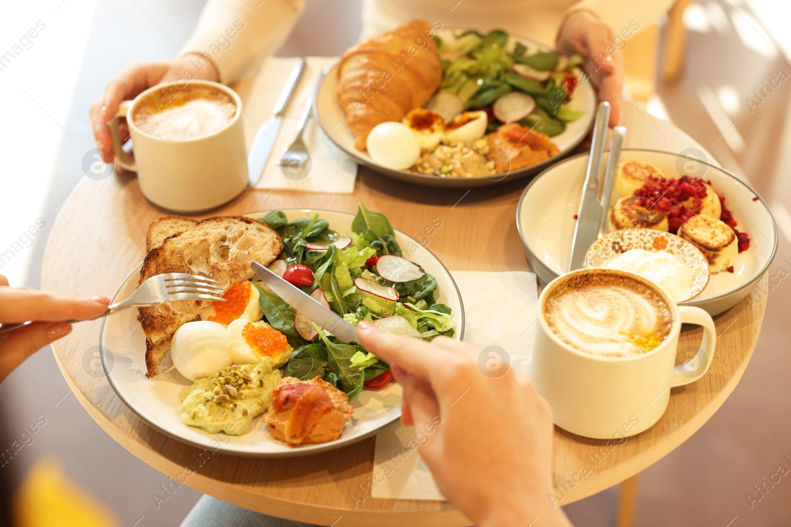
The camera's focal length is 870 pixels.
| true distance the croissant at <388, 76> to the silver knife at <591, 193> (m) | 0.252 |
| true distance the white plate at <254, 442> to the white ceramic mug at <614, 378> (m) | 0.232 |
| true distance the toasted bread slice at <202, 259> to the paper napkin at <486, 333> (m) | 0.226 |
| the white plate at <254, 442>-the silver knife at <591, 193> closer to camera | white plate |
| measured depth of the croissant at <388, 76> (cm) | 86.8 |
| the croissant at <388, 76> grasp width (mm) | 90 |
